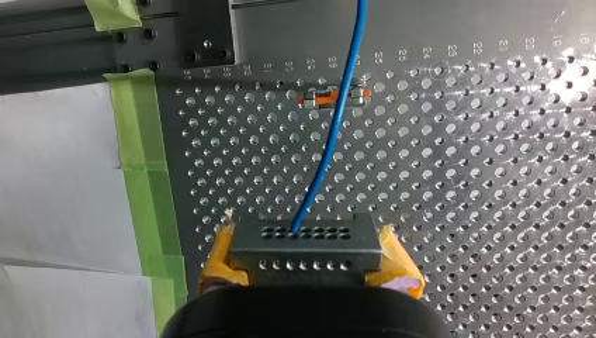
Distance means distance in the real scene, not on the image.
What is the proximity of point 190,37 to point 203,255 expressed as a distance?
0.219 metres

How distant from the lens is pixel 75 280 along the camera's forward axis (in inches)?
19.44

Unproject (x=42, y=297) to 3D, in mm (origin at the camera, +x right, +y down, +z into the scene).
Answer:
(-311, 141, 513)

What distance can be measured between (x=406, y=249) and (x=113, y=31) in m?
0.352

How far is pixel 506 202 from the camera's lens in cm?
37.6

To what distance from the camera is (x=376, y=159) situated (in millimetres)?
389

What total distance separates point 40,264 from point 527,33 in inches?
22.08

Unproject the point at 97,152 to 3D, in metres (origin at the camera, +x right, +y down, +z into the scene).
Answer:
(-0.212, -0.029, 0.446)

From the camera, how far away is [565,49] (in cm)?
33.9

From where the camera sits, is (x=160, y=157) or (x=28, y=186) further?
(x=28, y=186)

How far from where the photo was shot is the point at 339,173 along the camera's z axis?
1.323 feet

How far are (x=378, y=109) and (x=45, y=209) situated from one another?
1.260 feet

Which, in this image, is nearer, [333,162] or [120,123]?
[333,162]

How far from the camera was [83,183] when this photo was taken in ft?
1.507

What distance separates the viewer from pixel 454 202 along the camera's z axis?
385mm

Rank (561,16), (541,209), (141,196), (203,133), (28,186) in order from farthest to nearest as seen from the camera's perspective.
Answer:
(28,186)
(141,196)
(203,133)
(541,209)
(561,16)

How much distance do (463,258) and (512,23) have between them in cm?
20.7

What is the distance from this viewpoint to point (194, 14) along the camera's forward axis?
1.271ft

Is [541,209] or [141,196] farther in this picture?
[141,196]

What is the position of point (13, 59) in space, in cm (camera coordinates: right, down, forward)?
(-30.3, -12.8, 44.7)

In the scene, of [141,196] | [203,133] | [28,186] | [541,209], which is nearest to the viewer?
[541,209]

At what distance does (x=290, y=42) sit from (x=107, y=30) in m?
0.181

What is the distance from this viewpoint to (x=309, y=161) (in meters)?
0.401
